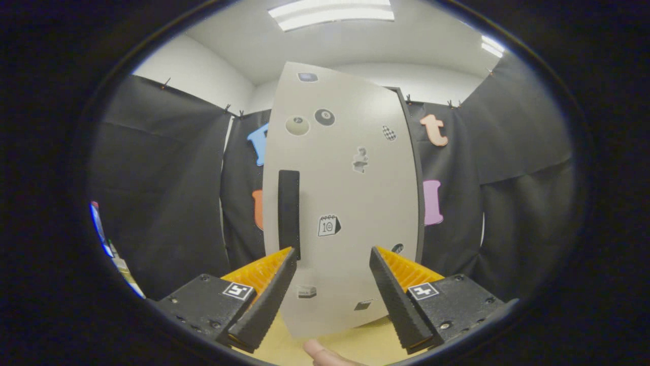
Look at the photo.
estimated depth of point (262, 229) - 905 millimeters
point (252, 212) distance from lens - 923 millimeters
point (193, 167) depth estimate - 718 millimeters
more distant of point (230, 278) / point (215, 191) - point (215, 191)
